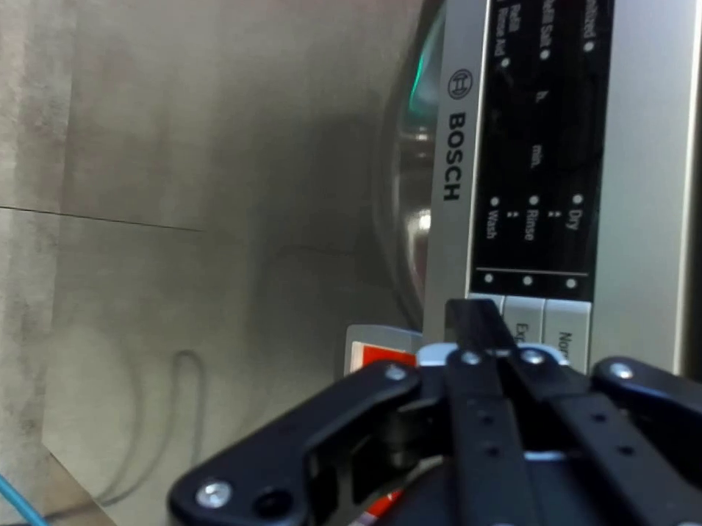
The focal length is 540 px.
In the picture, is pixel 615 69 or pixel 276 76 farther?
pixel 276 76

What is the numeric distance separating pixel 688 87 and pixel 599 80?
0.029 m

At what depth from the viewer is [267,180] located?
36.0 cm

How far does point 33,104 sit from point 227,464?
828 mm

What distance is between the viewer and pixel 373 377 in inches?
4.65

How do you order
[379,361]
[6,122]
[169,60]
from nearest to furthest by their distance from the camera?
1. [379,361]
2. [169,60]
3. [6,122]

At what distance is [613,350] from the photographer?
6.97 inches

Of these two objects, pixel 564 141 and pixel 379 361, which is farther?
pixel 564 141

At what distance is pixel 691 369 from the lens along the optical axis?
6.47 inches

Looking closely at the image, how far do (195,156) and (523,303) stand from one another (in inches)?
12.69

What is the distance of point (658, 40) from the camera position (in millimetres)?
172

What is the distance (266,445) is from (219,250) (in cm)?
32.0

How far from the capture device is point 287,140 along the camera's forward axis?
345 mm

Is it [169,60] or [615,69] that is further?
[169,60]

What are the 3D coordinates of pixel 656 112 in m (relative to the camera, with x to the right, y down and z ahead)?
(0.100, -0.049, 0.173)

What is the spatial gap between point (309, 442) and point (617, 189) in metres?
0.141

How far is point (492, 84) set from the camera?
0.706 feet

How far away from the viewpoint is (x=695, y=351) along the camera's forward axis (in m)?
0.165

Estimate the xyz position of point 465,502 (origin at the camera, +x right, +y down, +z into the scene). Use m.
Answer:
(0.016, 0.033, 0.074)

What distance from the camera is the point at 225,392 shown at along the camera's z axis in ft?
1.254

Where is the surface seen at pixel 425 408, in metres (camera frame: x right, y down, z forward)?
(0.017, 0.033, 0.121)

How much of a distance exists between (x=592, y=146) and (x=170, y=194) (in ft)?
1.218

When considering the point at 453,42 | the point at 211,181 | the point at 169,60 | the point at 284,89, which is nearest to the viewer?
the point at 453,42
